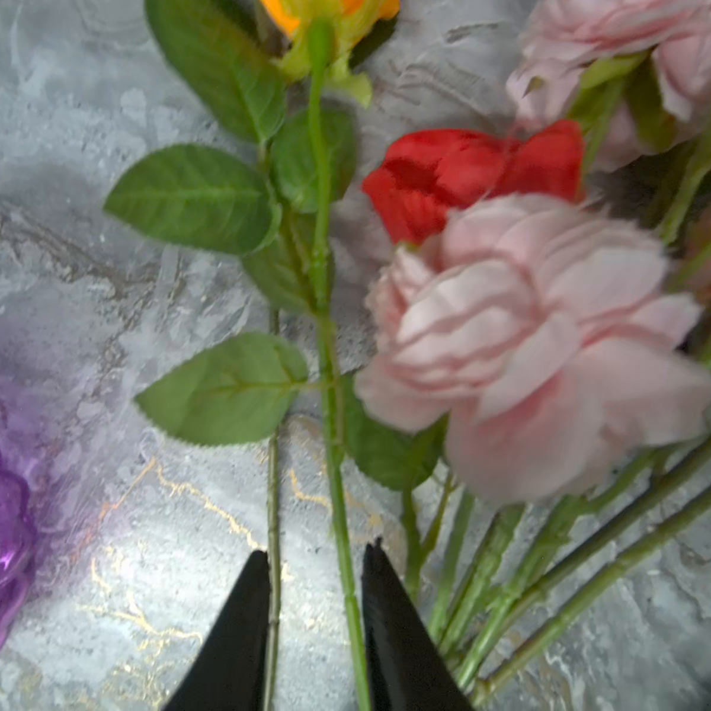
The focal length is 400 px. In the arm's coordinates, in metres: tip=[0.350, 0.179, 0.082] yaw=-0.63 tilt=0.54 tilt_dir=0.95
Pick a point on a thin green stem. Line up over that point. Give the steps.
Thin green stem: pixel (441, 601)
Spot straight below the gripper: (323, 492)
Offset right in the image ≈ 0.050 m
Offset up in the image ≈ -0.041 m
Image right, in the arm's axes = (cos(yaw), sin(yaw)) = (cos(-0.63), sin(-0.63)) = (0.808, -0.589)
Image up, in the arm's axes = (-sin(yaw), cos(yaw)) = (0.589, 0.808)
Move = offset right · image right + offset up · image up = 0.050 · (0.808, -0.589) + (-0.041) · (0.589, 0.808) = (0.016, -0.063) m
Goal = tip + move = (0.350, 0.179) + (0.016, -0.063) = (0.366, 0.116) m
Distance to move = √(0.016² + (-0.063)²) = 0.065 m
Lined up before the move (within 0.02 m)? 0.065 ≥ 0.02, so no
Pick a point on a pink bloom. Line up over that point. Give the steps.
Pink bloom: pixel (532, 329)
Spot straight below the gripper: (323, 492)
Offset right in the image ≈ 0.045 m
Offset up in the image ≈ 0.054 m
Image right, in the arm's axes = (cos(yaw), sin(yaw)) = (cos(-0.63), sin(-0.63)) = (0.808, -0.589)
Image up, in the arm's axes = (-sin(yaw), cos(yaw)) = (0.589, 0.808)
Move = offset right · image right + offset up · image up = 0.045 · (0.808, -0.589) + 0.054 · (0.589, 0.808) = (0.068, 0.017) m
Goal = tip + move = (0.350, 0.179) + (0.068, 0.017) = (0.418, 0.196) m
Distance to move = √(0.068² + 0.017²) = 0.070 m
Lined up before the move (within 0.02 m)? 0.070 ≥ 0.02, so no
